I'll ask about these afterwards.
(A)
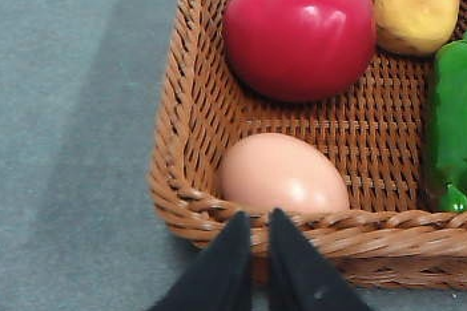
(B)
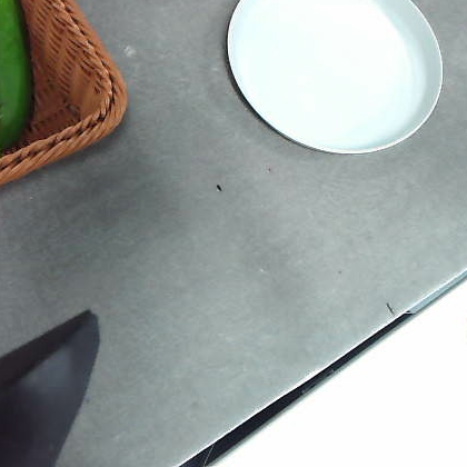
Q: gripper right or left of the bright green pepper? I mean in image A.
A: left
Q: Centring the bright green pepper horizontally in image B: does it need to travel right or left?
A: right
